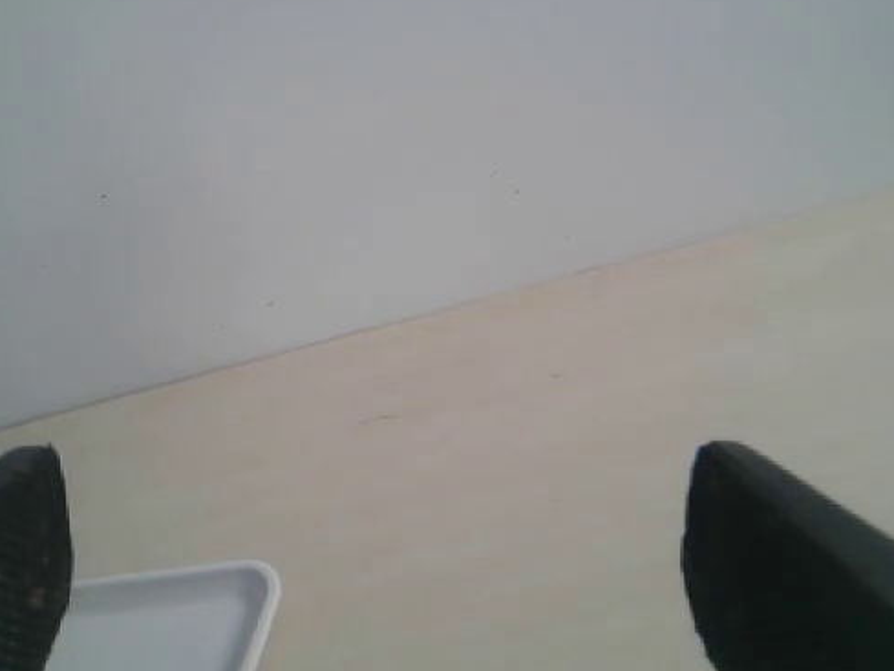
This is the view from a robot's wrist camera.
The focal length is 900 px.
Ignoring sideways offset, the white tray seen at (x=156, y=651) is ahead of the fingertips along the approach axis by 25.4 cm.
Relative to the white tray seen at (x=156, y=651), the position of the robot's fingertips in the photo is higher.
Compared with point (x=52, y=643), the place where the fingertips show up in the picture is higher.
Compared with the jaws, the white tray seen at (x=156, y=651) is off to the left.
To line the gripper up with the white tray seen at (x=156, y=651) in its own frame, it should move 10.4 cm left and 26.6 cm down.
